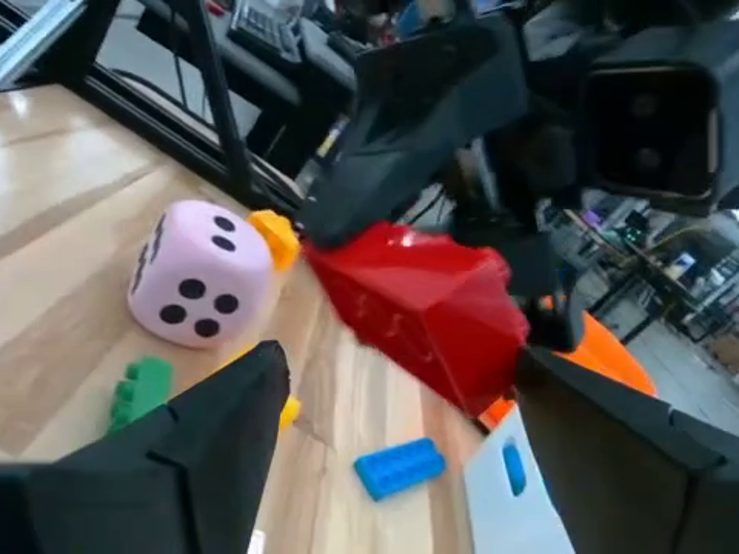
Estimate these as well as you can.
[request] If the small yellow block near [273, 225] and the blue block near [407, 463] traded places in a tray, with the small yellow block near [273, 225] moving to where the blue block near [407, 463] is, which way in the image would the small yellow block near [273, 225] move, left or right?
[A] left
[B] right
[reply] [B] right
[request] Suppose a depth-based mist overlay is applied to the picture. Which of the green block near [143, 390] or the small yellow block near [273, 225] would be hidden more by the mist?
[A] the small yellow block
[B] the green block
[reply] [A] the small yellow block
[request] If the small yellow block near [273, 225] drifted to the left in the image and the blue block near [407, 463] didn't move, would the two get closer horizontally?
[A] yes
[B] no
[reply] [B] no
[request] With depth measured from the camera, does `depth(the small yellow block near [273, 225]) > depth(the red block near [413, 285])` hold?
[A] no
[B] yes
[reply] [B] yes
[request] If this photo were printed and then turned round through a half circle, which side would the green block near [143, 390] be on, right or left?
[A] right
[B] left
[reply] [A] right
